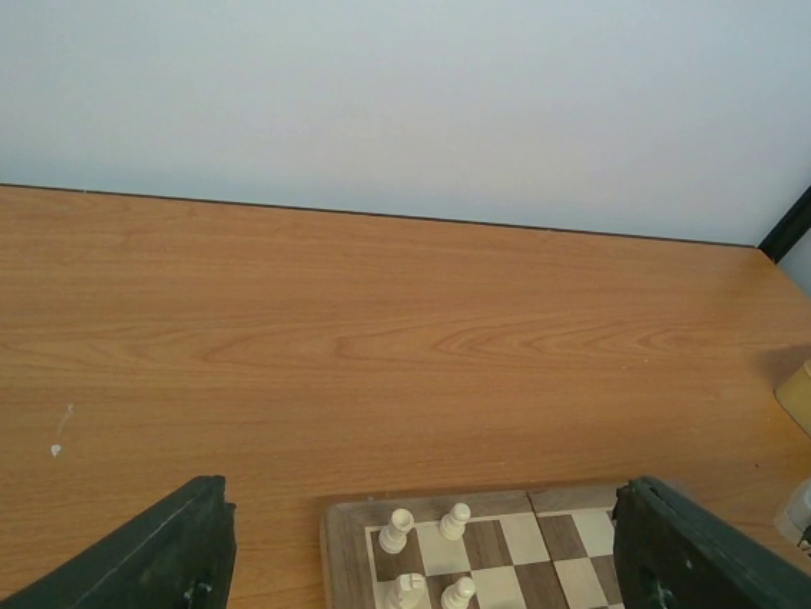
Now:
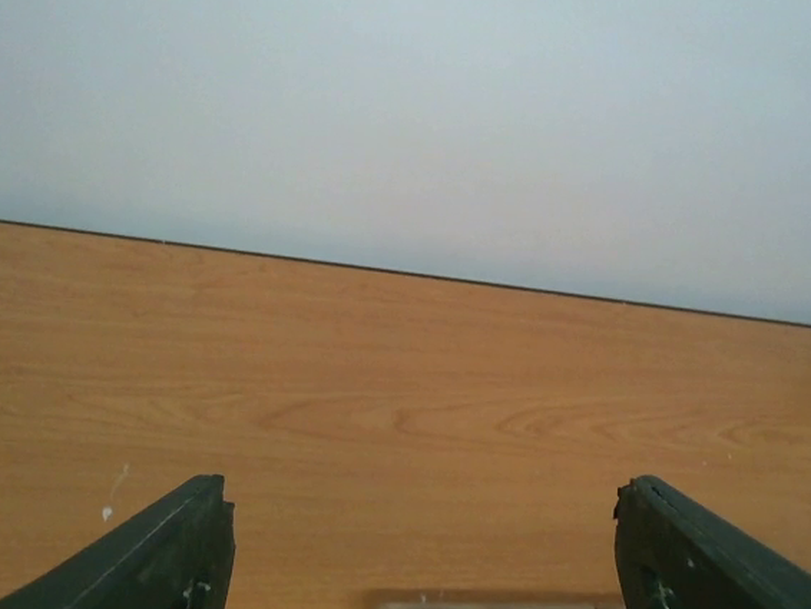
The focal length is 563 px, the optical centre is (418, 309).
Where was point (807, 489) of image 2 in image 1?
[712, 383]
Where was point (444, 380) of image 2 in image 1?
[380, 308]
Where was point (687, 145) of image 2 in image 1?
[598, 72]
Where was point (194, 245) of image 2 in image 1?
[118, 194]
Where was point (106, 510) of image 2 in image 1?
[55, 447]
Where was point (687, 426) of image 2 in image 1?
[607, 336]
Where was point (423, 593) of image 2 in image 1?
[370, 495]
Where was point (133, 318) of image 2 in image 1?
[62, 267]
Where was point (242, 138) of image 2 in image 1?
[158, 78]
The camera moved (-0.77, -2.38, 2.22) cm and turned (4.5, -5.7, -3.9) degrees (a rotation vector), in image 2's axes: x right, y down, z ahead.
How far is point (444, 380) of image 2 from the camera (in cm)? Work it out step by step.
Match in image 1: (380, 308)
Lens distortion: small
With the camera's turn undone = (380, 308) rotated by (-4.5, 5.7, 3.9) degrees = (435, 352)
Parallax in y = 352 - 380 = -28 px
Pixels from centre = 352 - 309 = 43 px
Depth = (focal length × move down - pixels from centre × move ahead) / parallax = (563 × (-2.38) - 43 × 2.22) / (-28) = (-1339.94 - 95.46) / (-28) = -1435.4 / (-28) = 51.3 cm
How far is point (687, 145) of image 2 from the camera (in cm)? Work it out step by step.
Match in image 1: (598, 72)
Lens distortion: small
With the camera's turn undone = (598, 72) rotated by (-4.5, 5.7, 3.9) degrees = (670, 129)
Parallax in x = 670 - 687 = -17 px
Pixels from centre = 670 - 418 = 252 px
Depth = (focal length × move right - pixels from centre × move ahead) / parallax = (563 × (-0.77) - 252 × 2.22) / (-17) = (-433.51 - 559.44) / (-17) = -992.95 / (-17) = 58.4 cm
